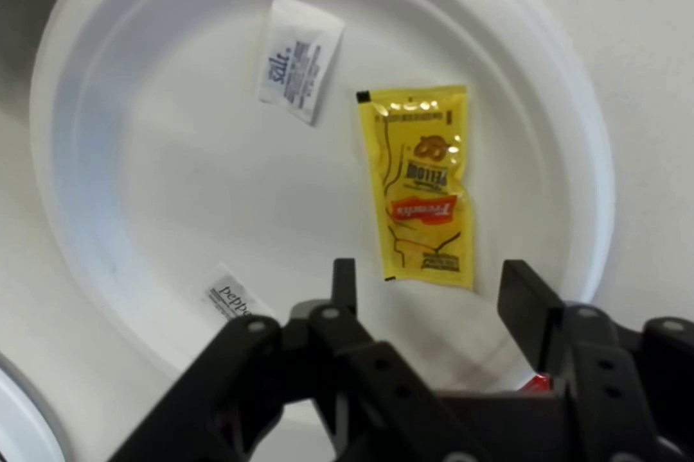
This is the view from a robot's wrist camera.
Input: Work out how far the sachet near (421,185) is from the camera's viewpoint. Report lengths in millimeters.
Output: 173 mm
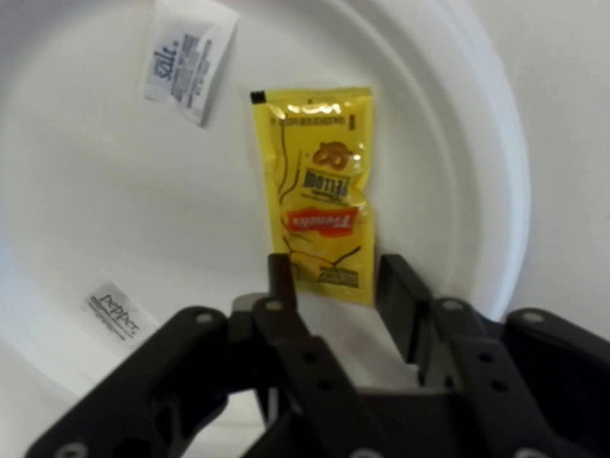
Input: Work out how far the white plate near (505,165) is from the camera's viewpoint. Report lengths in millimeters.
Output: 127 mm
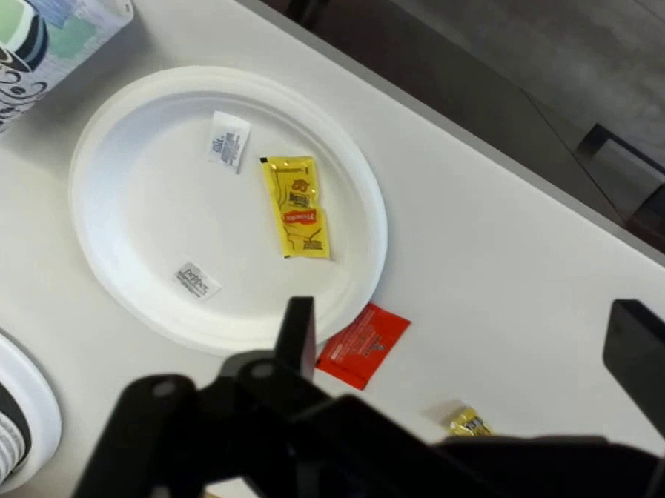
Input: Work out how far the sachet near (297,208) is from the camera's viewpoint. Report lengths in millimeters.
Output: 385 mm
